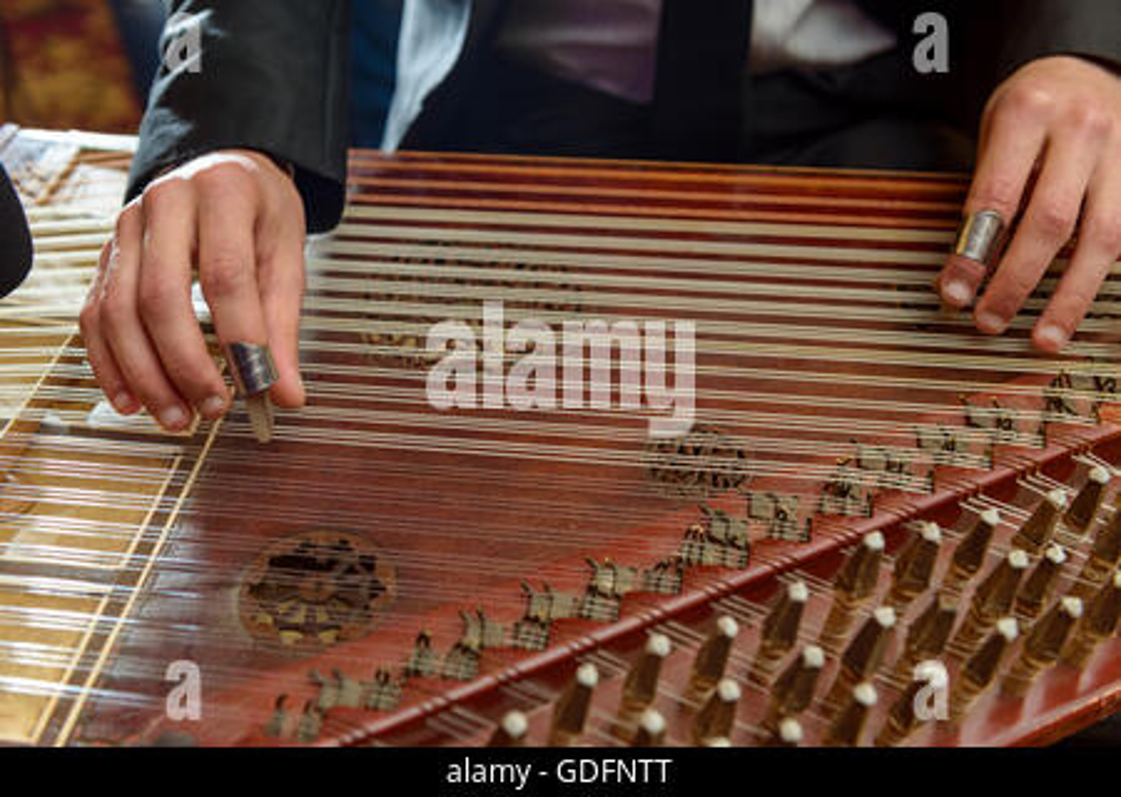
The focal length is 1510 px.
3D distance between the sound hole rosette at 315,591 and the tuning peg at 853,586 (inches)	9.5
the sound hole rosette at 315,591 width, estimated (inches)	2.9
